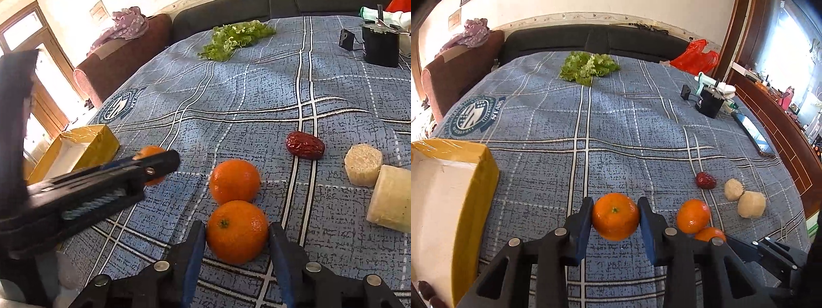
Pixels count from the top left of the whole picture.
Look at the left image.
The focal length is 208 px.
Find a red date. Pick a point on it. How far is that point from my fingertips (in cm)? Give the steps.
Where the fingertips would meet: at (236, 230), depth ≈ 12.9 cm
Red date: at (305, 145), depth ≈ 14.7 cm
Forward = object depth - fingertip depth = 14.7 - 12.9 = 1.8 cm
Right of the fingertips ≈ 5.1 cm
Down from the fingertips ≈ -5.7 cm
Distance = √(forward² + right² + down²) = √(1.8² + 5.1² + (-5.7)²) = 7.9 cm
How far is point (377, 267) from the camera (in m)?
0.090
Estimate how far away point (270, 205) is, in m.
0.142
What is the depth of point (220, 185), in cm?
13.3
